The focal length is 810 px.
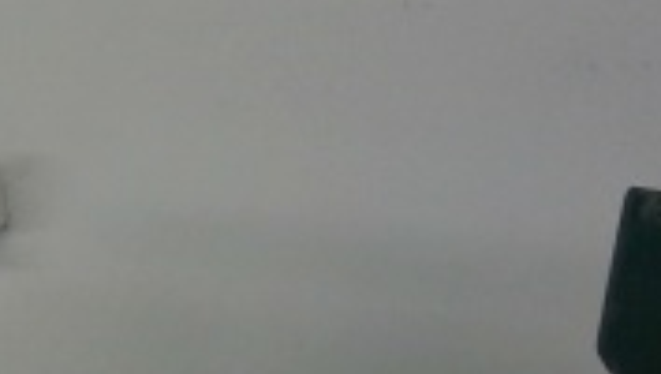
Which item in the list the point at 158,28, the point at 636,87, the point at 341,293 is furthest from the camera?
the point at 158,28

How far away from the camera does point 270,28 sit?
239mm

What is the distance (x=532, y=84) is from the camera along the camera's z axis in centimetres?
21.9

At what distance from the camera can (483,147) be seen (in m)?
0.209

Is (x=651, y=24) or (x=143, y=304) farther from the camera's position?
(x=651, y=24)

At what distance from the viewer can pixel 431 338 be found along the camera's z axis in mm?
183

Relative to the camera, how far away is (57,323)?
0.626 feet

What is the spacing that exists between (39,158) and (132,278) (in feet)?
0.167

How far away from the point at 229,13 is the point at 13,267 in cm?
10.0

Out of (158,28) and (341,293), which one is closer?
(341,293)

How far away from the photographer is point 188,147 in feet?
0.713

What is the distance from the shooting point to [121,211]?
0.681ft

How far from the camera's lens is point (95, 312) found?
0.630ft

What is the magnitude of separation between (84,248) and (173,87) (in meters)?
0.056

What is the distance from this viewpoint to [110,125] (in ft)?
0.736

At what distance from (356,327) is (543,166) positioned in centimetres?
6.0

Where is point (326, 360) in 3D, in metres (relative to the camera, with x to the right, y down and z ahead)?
(-0.002, 0.038, 0.182)

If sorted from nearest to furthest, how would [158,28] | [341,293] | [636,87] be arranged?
[341,293], [636,87], [158,28]

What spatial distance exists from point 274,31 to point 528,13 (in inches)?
2.69

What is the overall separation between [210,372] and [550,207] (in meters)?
0.086

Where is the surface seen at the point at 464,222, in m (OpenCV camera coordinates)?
(0.030, 0.008, 0.198)

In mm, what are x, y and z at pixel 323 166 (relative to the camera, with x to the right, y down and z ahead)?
(-3, -5, 210)
